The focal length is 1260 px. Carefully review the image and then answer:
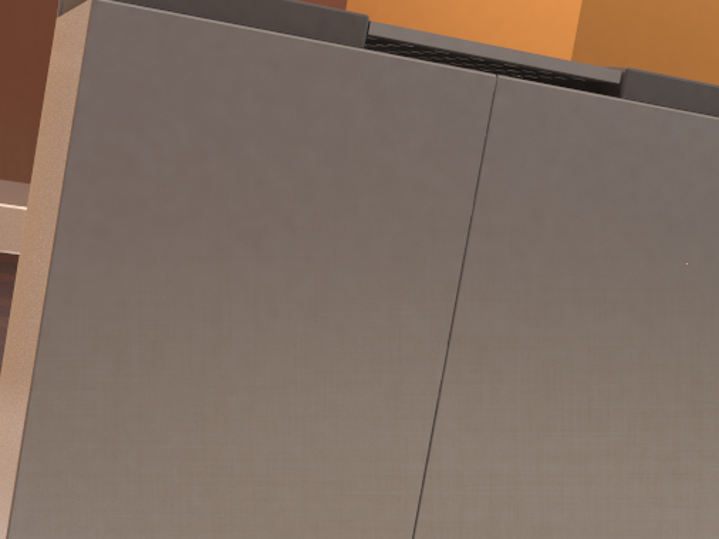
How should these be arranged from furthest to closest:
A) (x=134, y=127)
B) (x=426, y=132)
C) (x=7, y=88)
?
(x=7, y=88) → (x=426, y=132) → (x=134, y=127)

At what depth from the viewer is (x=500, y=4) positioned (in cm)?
730

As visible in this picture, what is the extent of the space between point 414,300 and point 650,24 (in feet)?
22.3

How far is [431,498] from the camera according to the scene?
44 cm

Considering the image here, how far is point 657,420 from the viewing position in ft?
1.50

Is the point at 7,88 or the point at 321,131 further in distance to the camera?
the point at 7,88

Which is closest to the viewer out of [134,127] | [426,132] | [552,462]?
[134,127]

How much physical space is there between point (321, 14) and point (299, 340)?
0.35 ft

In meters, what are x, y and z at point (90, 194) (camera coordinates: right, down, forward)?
(-0.08, -0.02, 0.39)

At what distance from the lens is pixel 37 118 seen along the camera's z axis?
5.39m

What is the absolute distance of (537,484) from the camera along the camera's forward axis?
1.47ft

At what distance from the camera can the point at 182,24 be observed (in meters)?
0.39

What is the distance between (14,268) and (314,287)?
2368 millimetres

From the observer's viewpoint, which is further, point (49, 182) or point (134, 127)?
point (49, 182)

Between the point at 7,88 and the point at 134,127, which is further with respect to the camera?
the point at 7,88

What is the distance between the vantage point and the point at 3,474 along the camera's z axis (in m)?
0.47

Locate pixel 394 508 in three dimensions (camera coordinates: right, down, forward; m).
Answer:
(0.01, 0.08, 0.44)

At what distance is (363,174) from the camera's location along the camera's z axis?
413mm

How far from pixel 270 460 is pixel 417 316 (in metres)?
0.07

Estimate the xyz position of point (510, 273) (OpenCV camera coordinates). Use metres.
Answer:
(0.05, 0.00, 0.43)

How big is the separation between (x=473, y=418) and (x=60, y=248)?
15 centimetres

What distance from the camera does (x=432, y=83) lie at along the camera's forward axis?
0.41m

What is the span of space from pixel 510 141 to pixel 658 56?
22.1 ft
